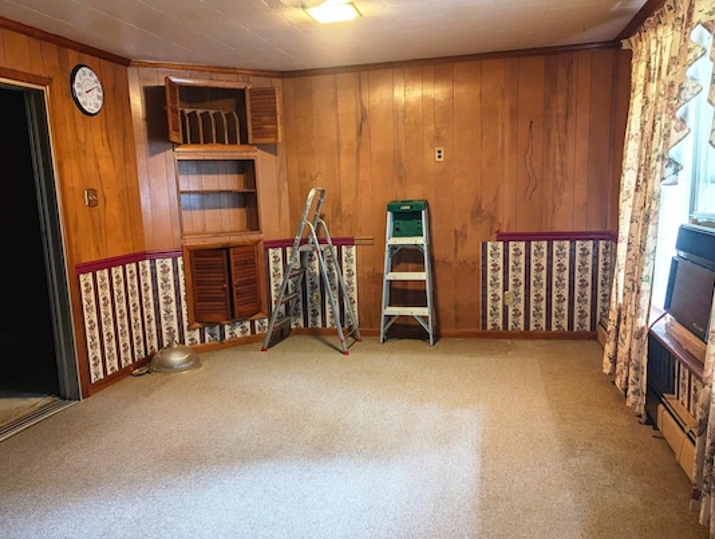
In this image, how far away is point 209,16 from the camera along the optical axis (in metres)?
3.31

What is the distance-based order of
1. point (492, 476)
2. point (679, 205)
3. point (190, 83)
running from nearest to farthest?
point (492, 476) → point (679, 205) → point (190, 83)

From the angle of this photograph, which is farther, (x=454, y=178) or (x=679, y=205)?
(x=454, y=178)

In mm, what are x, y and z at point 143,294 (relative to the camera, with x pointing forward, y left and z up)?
(4336, 1640, -191)

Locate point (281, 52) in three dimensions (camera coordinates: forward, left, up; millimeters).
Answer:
(4245, 559, 1594)

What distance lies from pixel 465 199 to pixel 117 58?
2835 mm

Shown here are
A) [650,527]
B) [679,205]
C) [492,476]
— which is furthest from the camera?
[679,205]

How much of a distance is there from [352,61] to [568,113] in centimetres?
173

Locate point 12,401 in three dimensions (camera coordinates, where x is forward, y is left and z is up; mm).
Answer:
(3662, 2257, -864)

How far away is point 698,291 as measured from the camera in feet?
8.51

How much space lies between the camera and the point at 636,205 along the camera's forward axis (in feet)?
10.1

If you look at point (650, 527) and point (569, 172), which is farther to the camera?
point (569, 172)

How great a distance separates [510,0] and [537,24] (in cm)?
61

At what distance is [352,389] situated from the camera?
145 inches

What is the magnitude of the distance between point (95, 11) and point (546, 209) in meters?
3.42

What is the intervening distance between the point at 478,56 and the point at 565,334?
233cm

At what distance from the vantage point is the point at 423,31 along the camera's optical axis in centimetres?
382

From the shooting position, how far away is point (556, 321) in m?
4.68

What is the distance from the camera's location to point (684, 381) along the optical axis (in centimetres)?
265

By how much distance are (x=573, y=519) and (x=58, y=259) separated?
3.24m

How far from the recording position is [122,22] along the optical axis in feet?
10.9

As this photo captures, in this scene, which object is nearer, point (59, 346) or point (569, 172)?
point (59, 346)

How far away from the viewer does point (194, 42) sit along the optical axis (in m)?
3.83
